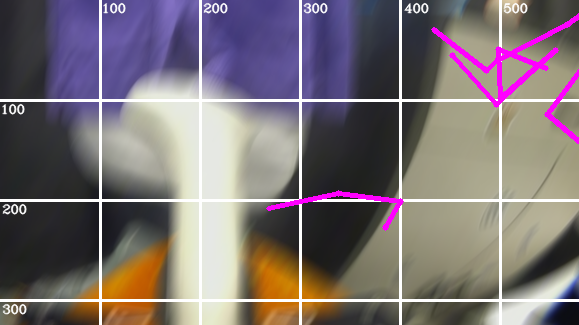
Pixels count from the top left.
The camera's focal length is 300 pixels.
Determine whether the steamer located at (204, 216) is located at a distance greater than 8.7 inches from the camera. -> no
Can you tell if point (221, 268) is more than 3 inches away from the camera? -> yes
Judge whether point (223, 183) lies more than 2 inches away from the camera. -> yes
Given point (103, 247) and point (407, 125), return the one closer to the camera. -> point (407, 125)
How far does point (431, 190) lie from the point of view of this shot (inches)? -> 14.7 inches
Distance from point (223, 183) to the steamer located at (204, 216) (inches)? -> 0.8 inches
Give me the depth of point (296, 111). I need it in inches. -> 12.0 inches
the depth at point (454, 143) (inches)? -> 12.4 inches
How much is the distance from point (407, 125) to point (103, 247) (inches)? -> 54.5 inches
